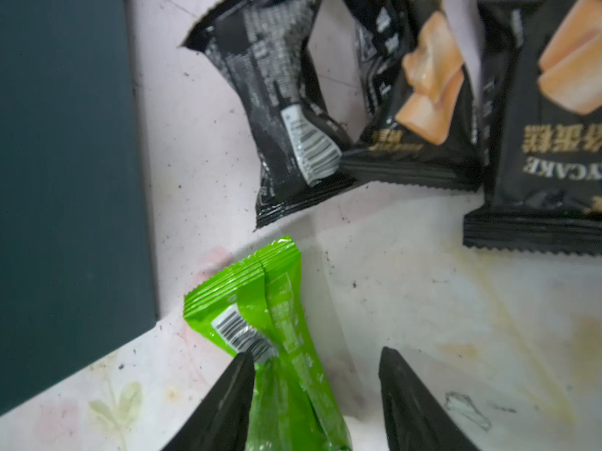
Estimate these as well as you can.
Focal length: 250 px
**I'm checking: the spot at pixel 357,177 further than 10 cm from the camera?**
No

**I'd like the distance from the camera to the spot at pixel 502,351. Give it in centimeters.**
Around 9.2 cm

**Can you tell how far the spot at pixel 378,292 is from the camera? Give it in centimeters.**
Around 10.4 cm

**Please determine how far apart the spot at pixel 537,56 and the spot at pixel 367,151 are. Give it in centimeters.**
Around 6.2 cm

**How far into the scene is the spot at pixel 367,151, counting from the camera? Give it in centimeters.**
Around 7.4 cm

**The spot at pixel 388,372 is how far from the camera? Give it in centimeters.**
Around 8.7 cm

